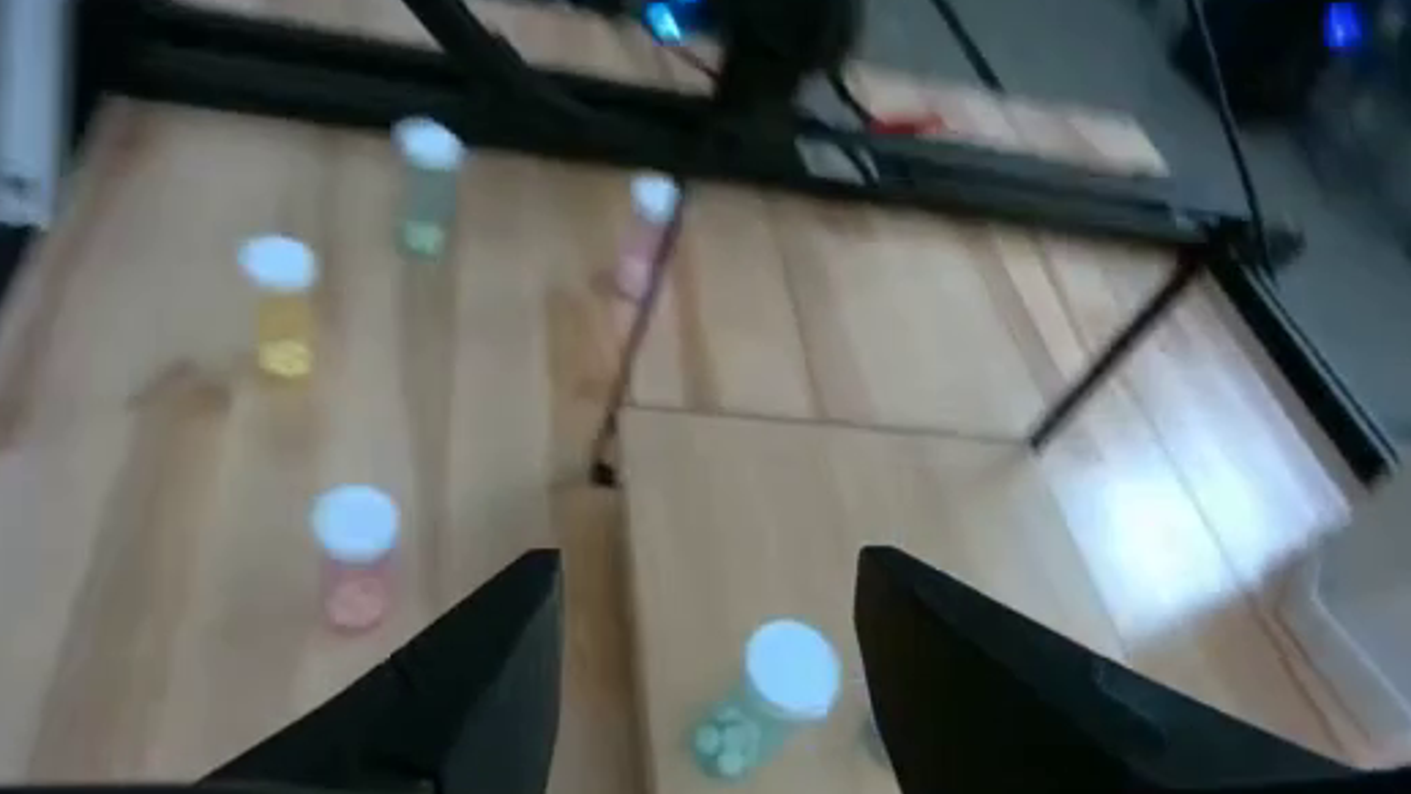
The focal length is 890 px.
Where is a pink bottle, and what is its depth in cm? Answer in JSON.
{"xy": [353, 517], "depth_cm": 28.0}
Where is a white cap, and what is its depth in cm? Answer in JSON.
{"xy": [790, 653], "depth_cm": 23.5}
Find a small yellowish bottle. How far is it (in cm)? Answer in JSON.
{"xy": [279, 263], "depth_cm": 34.5}
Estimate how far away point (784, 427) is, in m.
0.374
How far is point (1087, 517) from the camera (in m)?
0.451
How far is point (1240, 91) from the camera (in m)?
2.971
